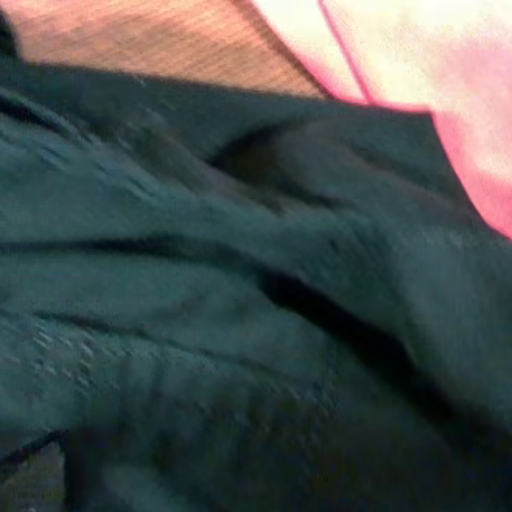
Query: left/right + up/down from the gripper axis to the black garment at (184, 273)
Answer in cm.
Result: Move 2.9cm to the left and 2.6cm up.
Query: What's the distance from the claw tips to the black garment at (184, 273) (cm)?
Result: It's 4.9cm.
